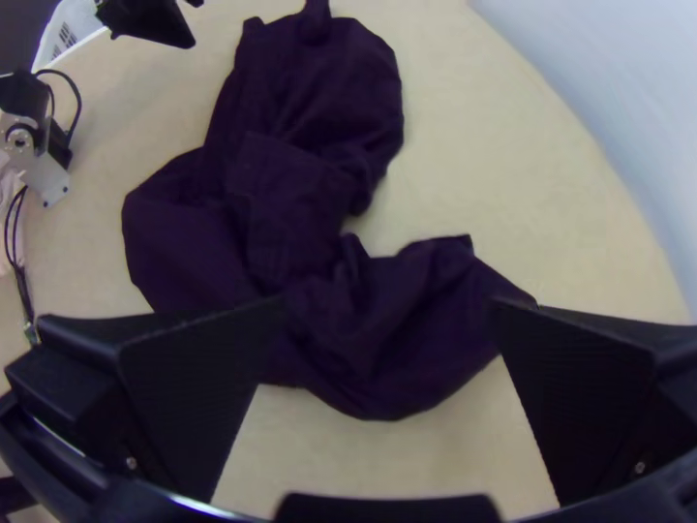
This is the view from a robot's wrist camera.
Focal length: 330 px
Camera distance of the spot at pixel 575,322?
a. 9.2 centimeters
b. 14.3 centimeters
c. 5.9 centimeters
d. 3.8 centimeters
c.
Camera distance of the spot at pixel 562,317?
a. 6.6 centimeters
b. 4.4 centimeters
a.
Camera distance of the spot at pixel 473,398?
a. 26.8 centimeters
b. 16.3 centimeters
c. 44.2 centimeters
a.
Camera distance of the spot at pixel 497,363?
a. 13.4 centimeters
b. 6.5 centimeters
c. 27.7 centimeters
c.
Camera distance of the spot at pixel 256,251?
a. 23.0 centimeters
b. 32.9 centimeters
a.
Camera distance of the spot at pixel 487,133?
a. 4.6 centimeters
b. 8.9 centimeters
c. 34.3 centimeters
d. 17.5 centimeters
c.
